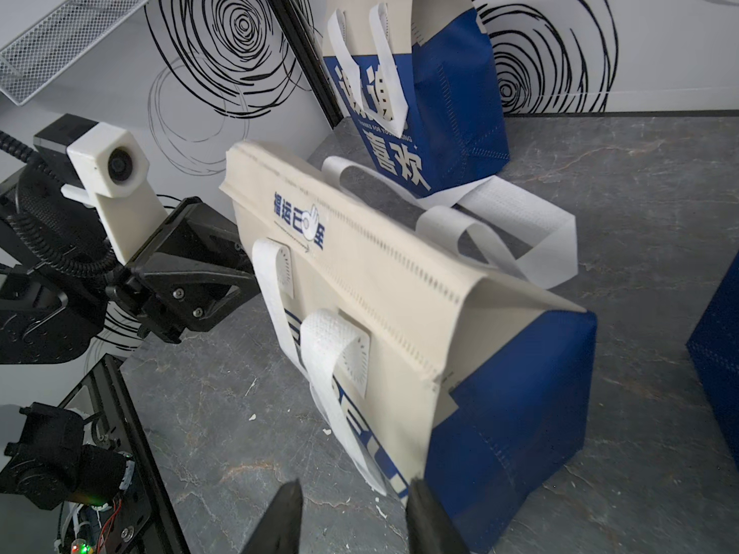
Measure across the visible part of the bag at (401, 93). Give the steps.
True size ≈ 20.5 cm
Edges: (344, 103), (496, 79)
Apparent size = sqrt((496 - 344)^2 + (103 - 79)^2) = 154 px
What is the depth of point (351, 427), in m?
0.130
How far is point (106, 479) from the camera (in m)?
0.442
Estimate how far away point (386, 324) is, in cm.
11.5
